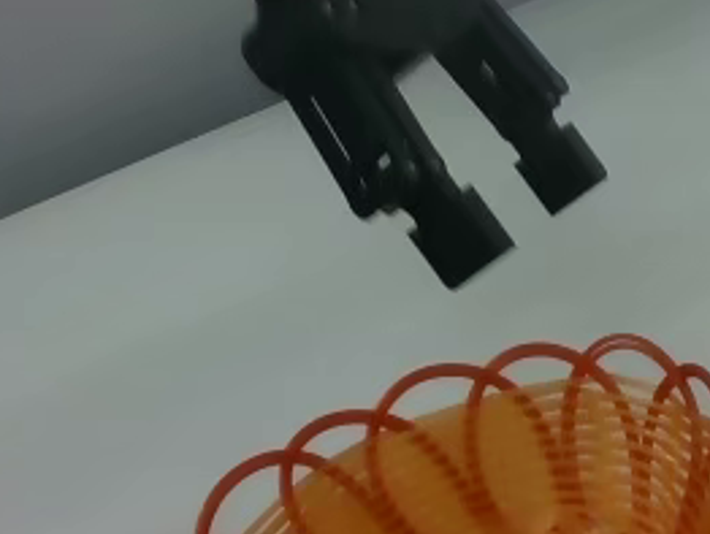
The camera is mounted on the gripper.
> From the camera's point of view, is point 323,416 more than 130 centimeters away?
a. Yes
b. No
b
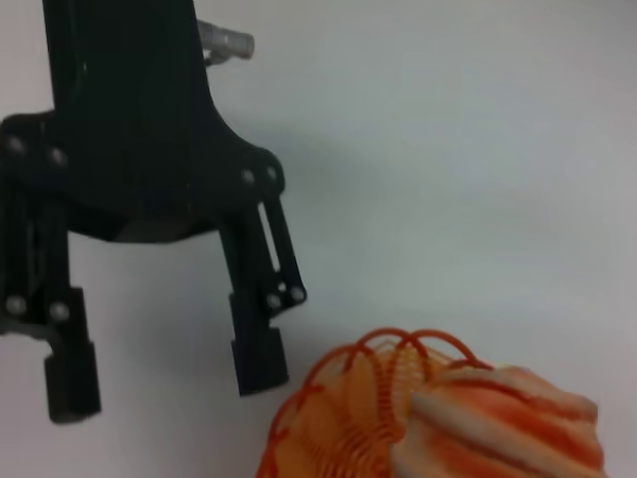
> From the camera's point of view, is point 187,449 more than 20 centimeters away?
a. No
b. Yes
b
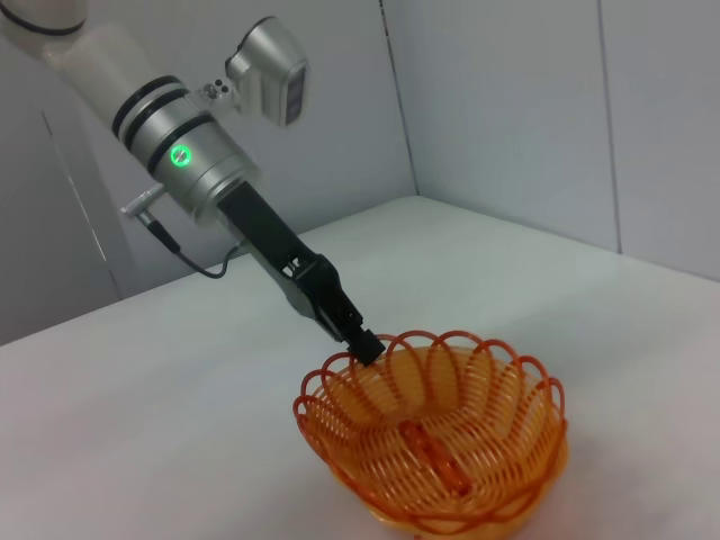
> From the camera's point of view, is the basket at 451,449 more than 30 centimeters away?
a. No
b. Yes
b
